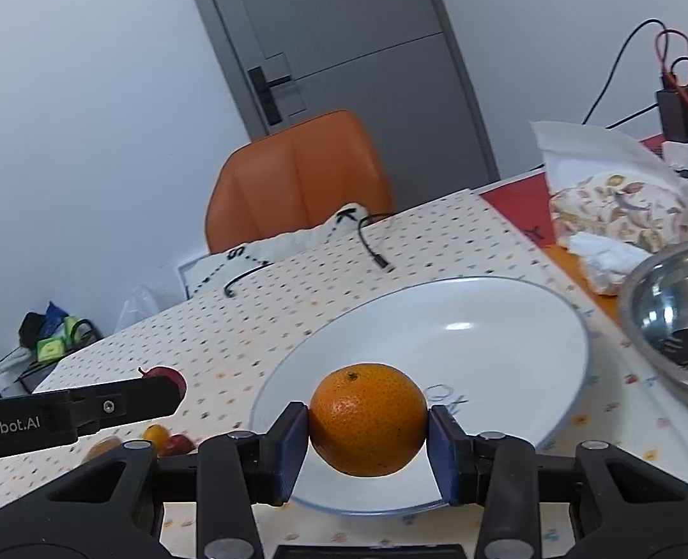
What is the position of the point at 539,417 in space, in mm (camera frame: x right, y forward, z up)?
(98, 219, -69)

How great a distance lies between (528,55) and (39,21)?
6.134ft

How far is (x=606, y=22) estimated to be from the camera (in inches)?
30.73

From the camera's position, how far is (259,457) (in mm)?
98

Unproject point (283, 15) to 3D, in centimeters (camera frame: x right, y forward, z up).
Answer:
(-23.7, 159.6, 99.7)

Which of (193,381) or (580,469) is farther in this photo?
(193,381)

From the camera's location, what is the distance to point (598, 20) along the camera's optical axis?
0.803m

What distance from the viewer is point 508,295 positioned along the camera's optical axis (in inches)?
12.07

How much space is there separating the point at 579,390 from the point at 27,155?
215.3 cm

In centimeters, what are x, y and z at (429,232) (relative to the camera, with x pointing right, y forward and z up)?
(10.2, 56.3, 5.7)

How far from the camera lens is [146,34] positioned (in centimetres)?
157.0

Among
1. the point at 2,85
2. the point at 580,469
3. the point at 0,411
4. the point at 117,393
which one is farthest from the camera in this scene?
the point at 2,85

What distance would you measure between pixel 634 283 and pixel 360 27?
170.3 cm

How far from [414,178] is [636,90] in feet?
3.687

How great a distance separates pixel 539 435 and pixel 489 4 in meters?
1.462

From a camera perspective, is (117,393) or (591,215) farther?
(591,215)

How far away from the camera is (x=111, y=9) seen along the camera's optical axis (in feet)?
4.948

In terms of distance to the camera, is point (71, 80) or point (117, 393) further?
point (71, 80)

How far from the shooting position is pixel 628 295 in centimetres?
23.1

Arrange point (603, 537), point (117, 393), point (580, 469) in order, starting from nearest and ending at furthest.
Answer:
1. point (603, 537)
2. point (580, 469)
3. point (117, 393)

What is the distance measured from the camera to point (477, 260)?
0.446m

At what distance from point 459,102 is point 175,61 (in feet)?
3.679

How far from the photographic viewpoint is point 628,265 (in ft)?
0.964
